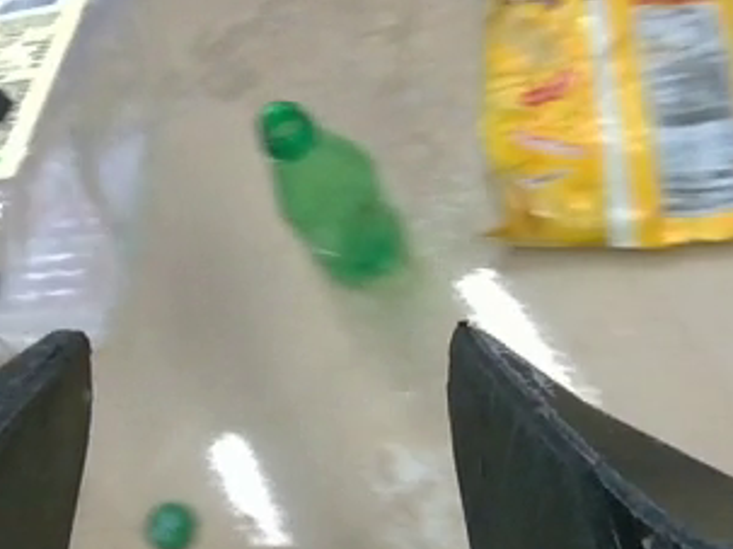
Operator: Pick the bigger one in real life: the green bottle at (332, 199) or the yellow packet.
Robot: yellow packet
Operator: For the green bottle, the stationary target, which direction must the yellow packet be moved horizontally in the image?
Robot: left
